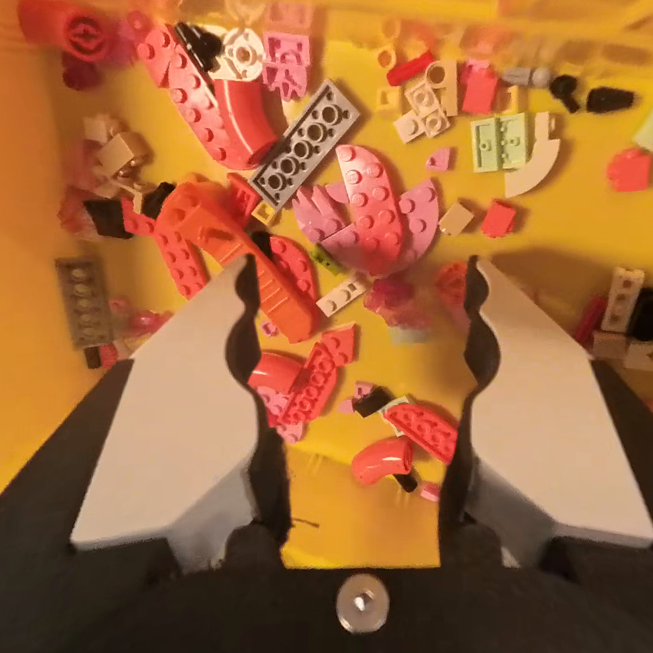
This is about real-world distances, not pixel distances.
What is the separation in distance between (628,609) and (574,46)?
10.9cm

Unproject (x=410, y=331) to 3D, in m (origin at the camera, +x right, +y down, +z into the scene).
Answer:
(0.034, 0.000, 0.167)

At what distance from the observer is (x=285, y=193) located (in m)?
0.166

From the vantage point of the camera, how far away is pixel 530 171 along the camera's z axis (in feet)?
0.423

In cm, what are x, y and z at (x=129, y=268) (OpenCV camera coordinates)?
(-9.0, -2.9, 21.5)

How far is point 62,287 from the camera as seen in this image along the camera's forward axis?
219 mm

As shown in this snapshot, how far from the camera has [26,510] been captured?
0.228ft

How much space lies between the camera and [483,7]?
81 millimetres

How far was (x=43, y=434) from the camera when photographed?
23.6cm

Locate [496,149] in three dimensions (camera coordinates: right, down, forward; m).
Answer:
(0.055, -0.057, 0.131)

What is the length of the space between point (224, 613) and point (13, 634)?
25 millimetres

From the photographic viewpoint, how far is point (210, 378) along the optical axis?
0.090 meters

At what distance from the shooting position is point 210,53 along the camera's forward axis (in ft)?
0.499

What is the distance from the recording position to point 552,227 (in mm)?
140
